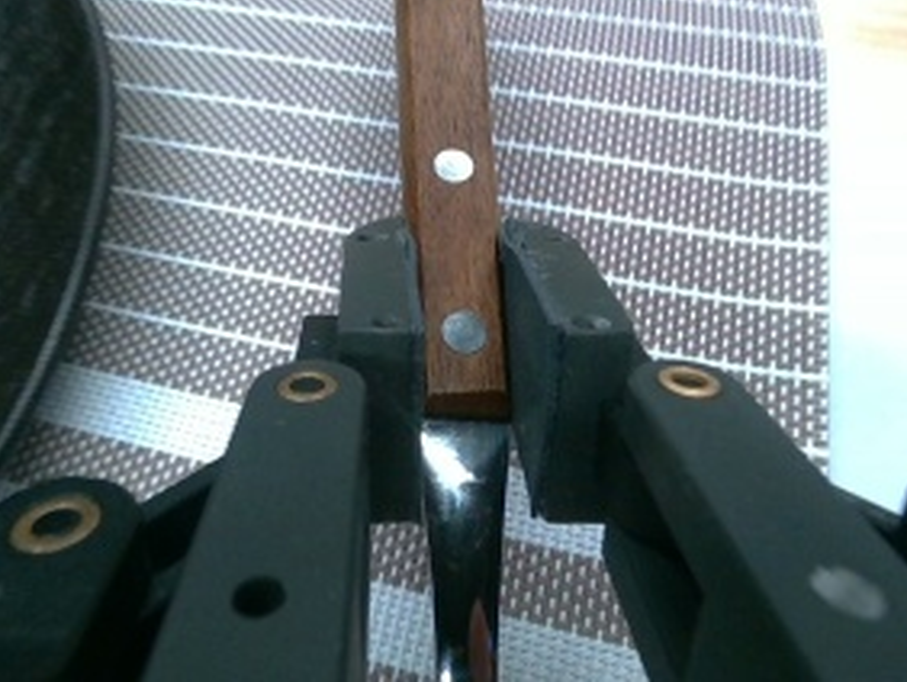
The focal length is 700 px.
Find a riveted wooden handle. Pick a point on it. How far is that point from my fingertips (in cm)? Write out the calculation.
Where the fingertips would meet: pixel (458, 350), depth ≈ 11.2 cm
Riveted wooden handle: pixel (442, 24), depth ≈ 11.2 cm
Forward = object depth - fingertip depth = 11.2 - 11.2 = 0.0 cm
Right of the fingertips ≈ -0.3 cm
Down from the fingertips ≈ -5.2 cm
Total distance = sqrt(forward^2 + right^2 + down^2) = sqrt(0.0^2 + (-0.3)^2 + (-5.2)^2) = 5.2 cm
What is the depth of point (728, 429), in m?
0.066
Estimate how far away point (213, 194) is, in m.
0.141
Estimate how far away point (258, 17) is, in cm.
16.0
